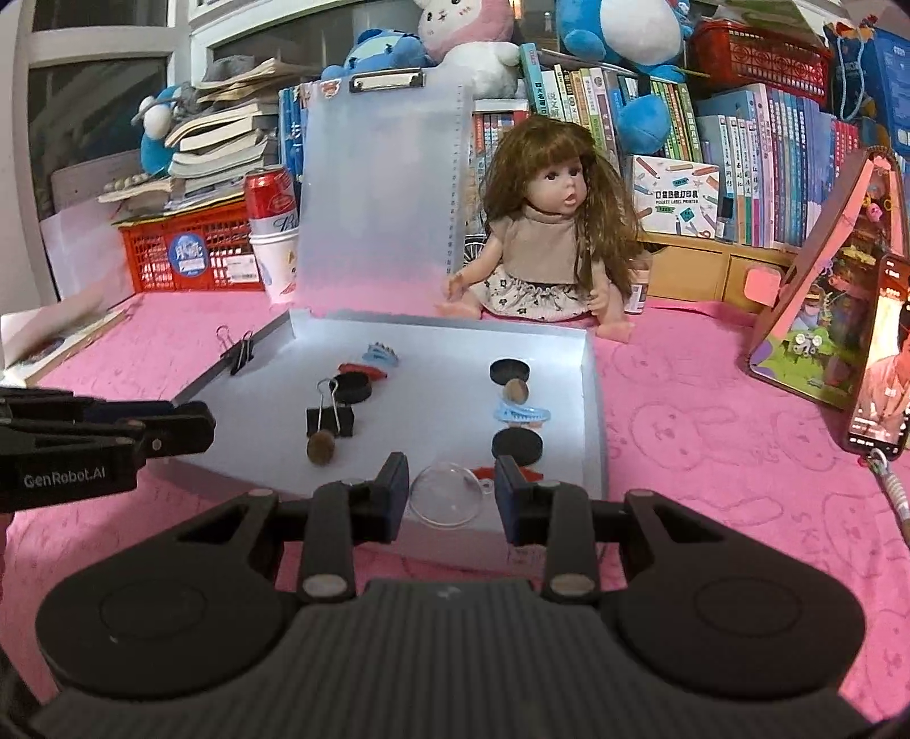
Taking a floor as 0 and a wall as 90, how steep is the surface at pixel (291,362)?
about 1 degree
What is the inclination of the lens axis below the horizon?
about 31 degrees
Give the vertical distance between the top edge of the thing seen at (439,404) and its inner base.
about 2.9 centimetres
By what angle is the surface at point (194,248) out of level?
about 88 degrees
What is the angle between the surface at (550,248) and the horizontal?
about 84 degrees
